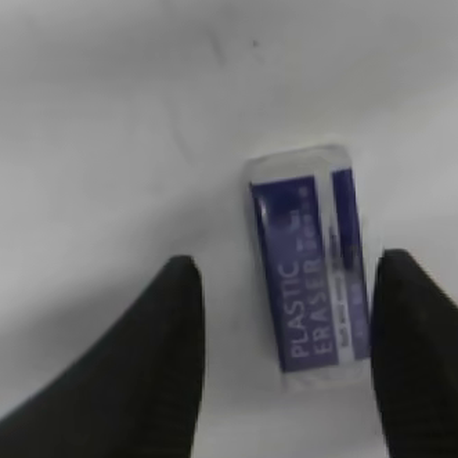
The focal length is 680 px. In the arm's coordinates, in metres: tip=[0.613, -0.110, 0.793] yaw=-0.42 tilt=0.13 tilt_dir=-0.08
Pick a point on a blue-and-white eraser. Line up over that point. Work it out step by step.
Blue-and-white eraser: at (307, 267)
Going straight down, the gripper lands at: (285, 280)
Error right in the picture ≈ 0.005 m
Error up in the picture ≈ 0.002 m
Picture right, in the arm's axes = (cos(yaw), sin(yaw)) = (cos(-0.42), sin(-0.42)) = (0.913, -0.408)
Picture up, in the arm's axes = (-sin(yaw), cos(yaw)) = (0.408, 0.913)
Move = error right × picture right + error up × picture up = 0.005 × (0.913, -0.408) + 0.002 × (0.408, 0.913) = (0.005, 0.000) m
Goal = tip + move = (0.613, -0.110) + (0.005, 0.000) = (0.618, -0.110) m
Length of the move = √(0.005² + 0.000²) = 0.005 m
Lined up already (within 0.02 m)? 0.005 < 0.02, so yes
